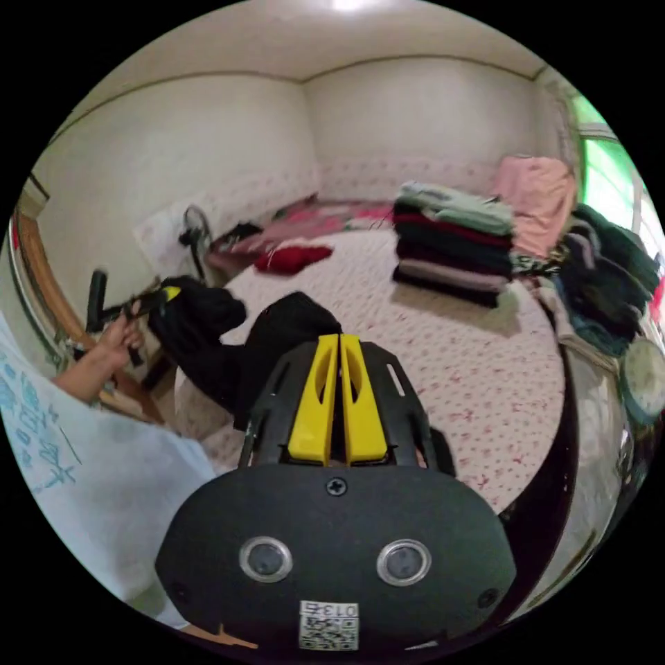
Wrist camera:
Give the depth of point column 420, row 337 relative to the camera. Answer in cm. Just the number.
43.9
What distance is point column 349, row 212 from the camera at, in cm? Just the number.
174.0
Where along the depth axis is point column 412, row 217, counting from the camera, in cm? Just the number.
42.4
distance camera point column 253, row 210
Answer in cm. Just the number.
182.5
Compared to point column 196, row 468, how much farther from the lens is point column 445, row 275, in cm? Just the number.
22.3
How far is point column 486, row 210 to point column 412, row 217, in cm? Just the number.
20.9
Camera-to-point column 486, row 210 range, in cm? Just the number.
34.4
